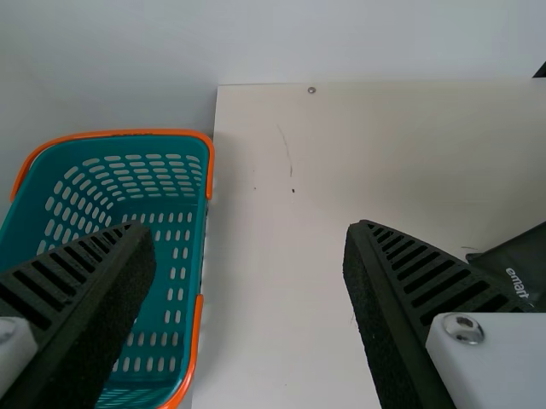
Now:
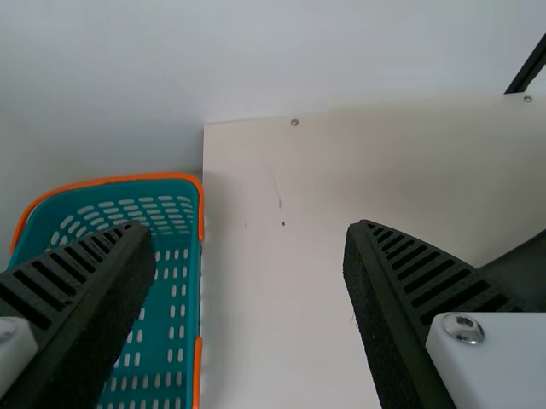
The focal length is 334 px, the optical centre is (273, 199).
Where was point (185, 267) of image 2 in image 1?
[188, 230]
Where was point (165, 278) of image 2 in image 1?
[167, 239]
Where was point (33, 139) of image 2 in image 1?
[40, 86]
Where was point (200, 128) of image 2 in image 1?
[214, 88]
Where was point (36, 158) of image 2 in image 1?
[42, 107]
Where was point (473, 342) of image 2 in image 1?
on the gripper
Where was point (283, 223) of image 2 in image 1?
[293, 191]
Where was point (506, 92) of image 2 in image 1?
[534, 76]
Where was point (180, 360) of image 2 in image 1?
[177, 322]
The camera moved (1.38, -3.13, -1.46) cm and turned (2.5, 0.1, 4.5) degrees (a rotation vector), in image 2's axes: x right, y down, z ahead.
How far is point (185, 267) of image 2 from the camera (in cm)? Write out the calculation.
Same point in image 1: (188, 230)
Lens distortion: small
Corrected for the turn = (188, 230) rotated by (-2.5, -0.1, -4.5) degrees = (190, 251)
Disparity in y = 251 - 267 = -16 px
Pixels from centre = 251 - 199 = 52 px
Depth = (focal length * move down - pixels from centre * move ahead) / disparity = (334 * (-3.13) - 52 * (-1.46)) / (-16) = (-1045.42 - (-75.92)) / (-16) = -969.5 / (-16) = 60.6 cm
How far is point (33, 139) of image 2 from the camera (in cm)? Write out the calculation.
Same point in image 1: (40, 86)
Lens distortion: small
Corrected for the turn = (40, 86) rotated by (-2.5, -0.1, -4.5) degrees = (35, 120)
Disparity in y = 120 - 139 = -19 px
Pixels from centre = 120 - 199 = -79 px
Depth = (focal length * move down - pixels from centre * move ahead) / disparity = (334 * (-3.13) - (-79) * (-1.46)) / (-19) = (-1045.42 - 115.34) / (-19) = -1160.76 / (-19) = 61.1 cm
